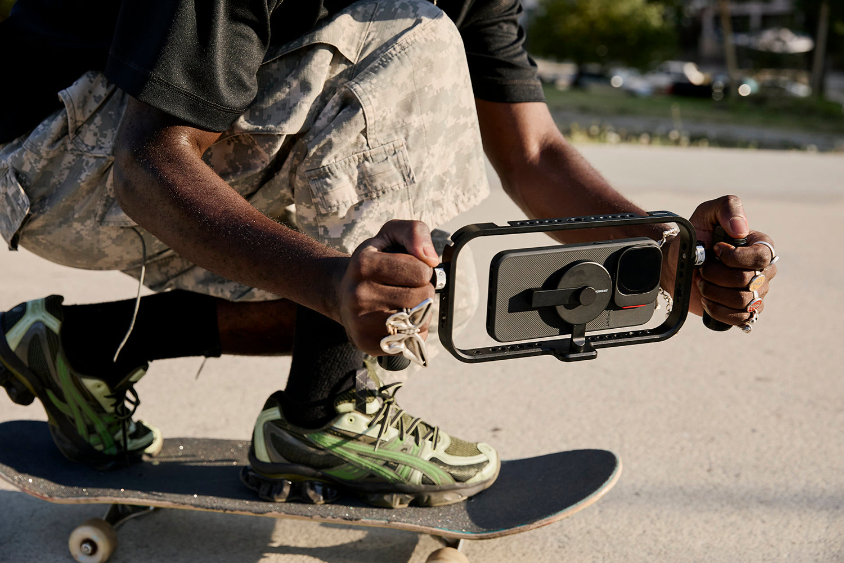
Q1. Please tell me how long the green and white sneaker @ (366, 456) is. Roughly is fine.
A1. Around 1 foot

